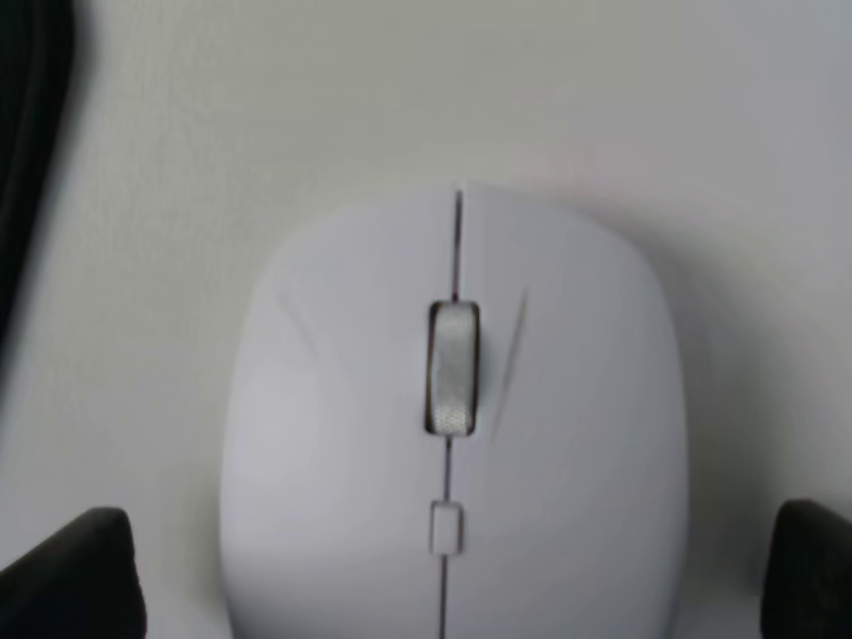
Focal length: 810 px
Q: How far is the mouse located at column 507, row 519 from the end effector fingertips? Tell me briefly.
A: My estimate: 21 millimetres.
